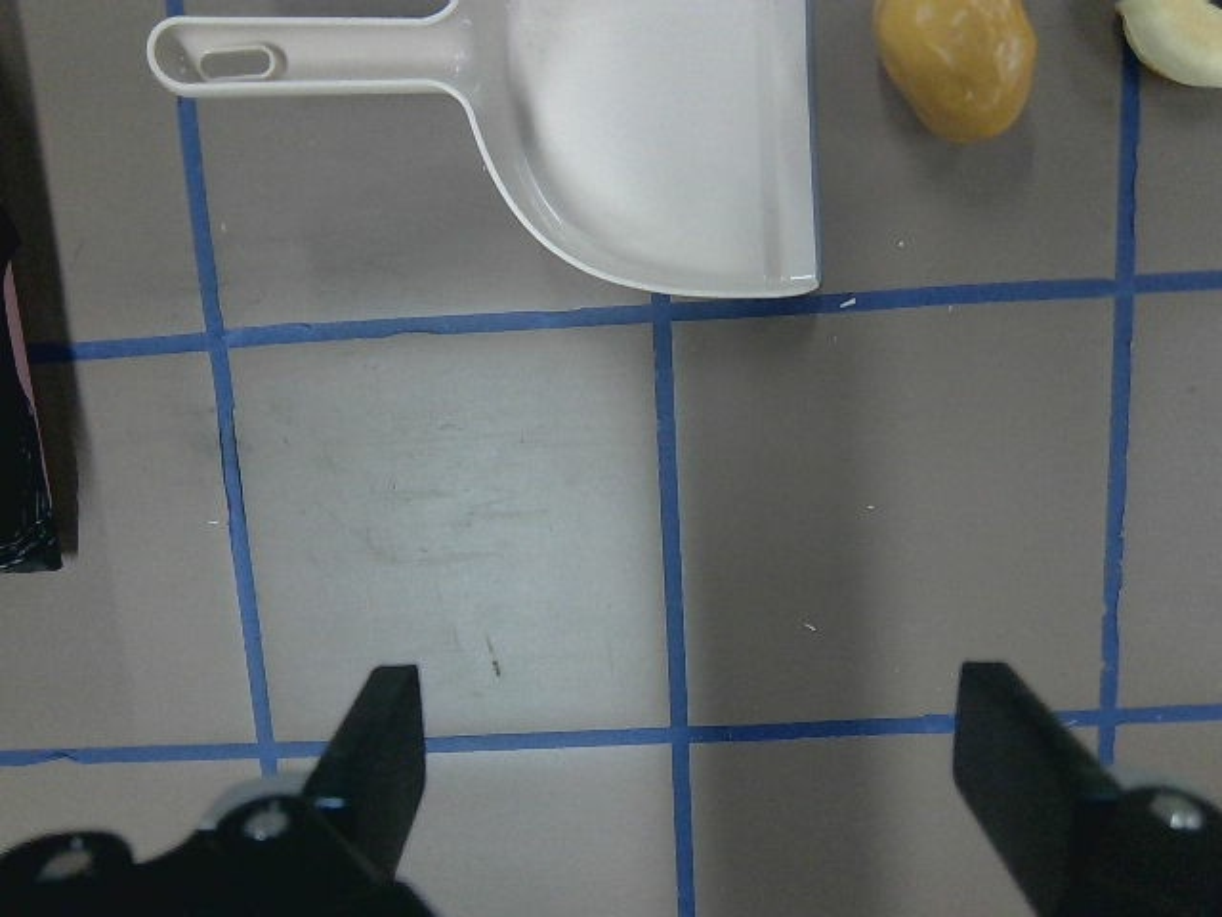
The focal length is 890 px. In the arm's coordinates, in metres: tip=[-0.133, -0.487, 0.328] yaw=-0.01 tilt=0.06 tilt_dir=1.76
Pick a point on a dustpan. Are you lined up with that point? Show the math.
Dustpan: at (650, 134)
Going straight down, the gripper lands at: (670, 441)
Gap right in the image ~ -0.009 m
Gap up in the image ~ 0.157 m
Image right, in the arm's axes = (cos(yaw), sin(yaw)) = (cos(-0.01), sin(-0.01)) = (1.000, -0.010)
Image up, in the arm's axes = (-sin(yaw), cos(yaw)) = (0.010, 1.000)
Move = gap right * image right + gap up * image up = -0.009 * (1.000, -0.010) + 0.157 * (0.010, 1.000) = (-0.007, 0.157) m
Goal = tip + move = (-0.133, -0.487) + (-0.007, 0.157) = (-0.140, -0.330) m
Length of the move = sqrt((-0.007)**2 + 0.157**2) = 0.157 m
Lined up (within 0.02 m)? 0.157 >= 0.02, so no
